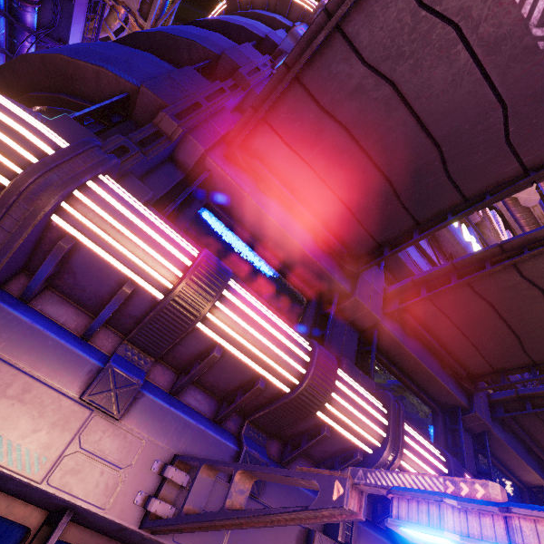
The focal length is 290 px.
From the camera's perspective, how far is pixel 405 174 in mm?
5182

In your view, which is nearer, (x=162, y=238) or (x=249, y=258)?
(x=162, y=238)

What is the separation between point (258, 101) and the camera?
507cm

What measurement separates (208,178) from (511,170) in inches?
197

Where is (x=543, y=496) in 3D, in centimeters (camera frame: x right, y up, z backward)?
(844, -698, -917)

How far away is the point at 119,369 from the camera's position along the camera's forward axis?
292 centimetres

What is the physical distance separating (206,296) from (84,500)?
2.01 meters

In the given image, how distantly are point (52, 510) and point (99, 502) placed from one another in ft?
1.77

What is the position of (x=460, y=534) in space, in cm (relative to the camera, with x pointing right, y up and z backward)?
(67, -93, -104)

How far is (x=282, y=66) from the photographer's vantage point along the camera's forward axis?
4.65 m

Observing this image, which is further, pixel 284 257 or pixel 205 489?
pixel 284 257

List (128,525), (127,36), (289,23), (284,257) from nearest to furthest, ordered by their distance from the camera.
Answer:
1. (128,525)
2. (284,257)
3. (127,36)
4. (289,23)

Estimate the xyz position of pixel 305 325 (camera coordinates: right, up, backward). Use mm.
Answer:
(660, -1086, -5842)

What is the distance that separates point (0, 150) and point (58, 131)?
1.15m

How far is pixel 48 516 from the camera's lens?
8.61ft

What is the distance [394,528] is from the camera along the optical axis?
1229 mm

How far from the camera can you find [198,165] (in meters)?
5.27

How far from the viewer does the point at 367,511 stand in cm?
454

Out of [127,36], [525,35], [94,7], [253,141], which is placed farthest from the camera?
[94,7]

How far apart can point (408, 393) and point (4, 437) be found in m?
7.98

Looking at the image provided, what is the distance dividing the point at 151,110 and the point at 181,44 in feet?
11.0

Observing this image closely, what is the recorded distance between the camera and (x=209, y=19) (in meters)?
8.83

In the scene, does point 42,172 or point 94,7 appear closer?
point 42,172
